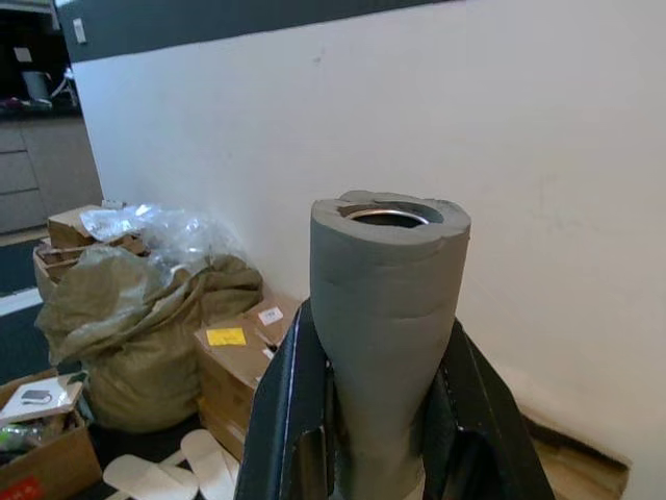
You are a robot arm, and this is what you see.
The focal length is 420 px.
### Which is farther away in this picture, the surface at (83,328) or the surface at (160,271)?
surface at (160,271)

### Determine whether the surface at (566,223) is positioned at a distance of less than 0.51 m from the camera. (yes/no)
No.

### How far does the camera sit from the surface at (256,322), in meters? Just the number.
1.162

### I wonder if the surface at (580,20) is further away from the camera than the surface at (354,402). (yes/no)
Yes.

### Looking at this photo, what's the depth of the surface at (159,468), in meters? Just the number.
1.070

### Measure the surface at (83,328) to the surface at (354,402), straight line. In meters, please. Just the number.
1.144

